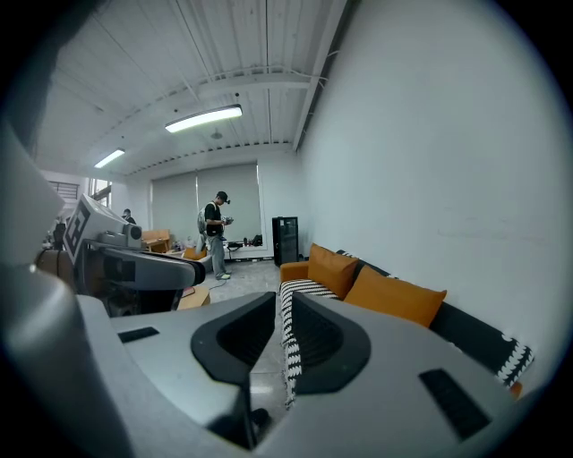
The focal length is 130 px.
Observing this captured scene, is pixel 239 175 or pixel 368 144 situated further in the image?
pixel 239 175

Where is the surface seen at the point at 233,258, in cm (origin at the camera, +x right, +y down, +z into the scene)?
(-129.9, 76.3, 314.4)

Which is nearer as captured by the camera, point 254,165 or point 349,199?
point 349,199

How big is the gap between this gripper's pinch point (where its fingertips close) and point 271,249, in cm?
314.5

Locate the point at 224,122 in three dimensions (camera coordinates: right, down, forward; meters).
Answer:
(-1.110, -1.858, 1.952)

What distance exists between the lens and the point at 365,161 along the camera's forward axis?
0.861 m

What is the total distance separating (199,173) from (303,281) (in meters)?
3.617

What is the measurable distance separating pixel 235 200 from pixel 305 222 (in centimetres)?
177.8

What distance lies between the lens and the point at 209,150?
2.856 metres

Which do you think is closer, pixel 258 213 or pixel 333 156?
pixel 333 156

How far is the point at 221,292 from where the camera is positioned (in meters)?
1.796

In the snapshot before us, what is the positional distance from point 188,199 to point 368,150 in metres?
3.938

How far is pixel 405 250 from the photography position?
0.592 m

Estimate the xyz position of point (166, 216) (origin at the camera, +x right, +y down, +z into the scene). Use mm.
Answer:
(-3390, -305, 3085)

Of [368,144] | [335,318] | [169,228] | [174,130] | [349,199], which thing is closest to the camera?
[335,318]

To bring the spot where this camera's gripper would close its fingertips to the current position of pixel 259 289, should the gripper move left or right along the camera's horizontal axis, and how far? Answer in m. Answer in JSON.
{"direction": "left", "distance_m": 0.397}

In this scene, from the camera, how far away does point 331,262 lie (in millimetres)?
1041

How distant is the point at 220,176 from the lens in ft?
10.299

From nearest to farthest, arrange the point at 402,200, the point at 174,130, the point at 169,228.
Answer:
the point at 402,200 → the point at 174,130 → the point at 169,228

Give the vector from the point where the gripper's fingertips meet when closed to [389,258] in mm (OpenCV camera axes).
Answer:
(644, 142, 611)

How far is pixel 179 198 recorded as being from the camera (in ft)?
10.143

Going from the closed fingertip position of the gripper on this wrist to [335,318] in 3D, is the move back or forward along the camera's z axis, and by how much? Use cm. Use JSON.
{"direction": "back", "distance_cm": 4.0}

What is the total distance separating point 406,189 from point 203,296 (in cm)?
156.2

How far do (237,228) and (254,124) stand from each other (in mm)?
2332

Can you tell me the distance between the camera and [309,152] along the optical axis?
2275 millimetres

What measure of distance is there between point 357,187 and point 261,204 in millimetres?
2351

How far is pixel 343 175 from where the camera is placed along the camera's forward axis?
122.6 centimetres
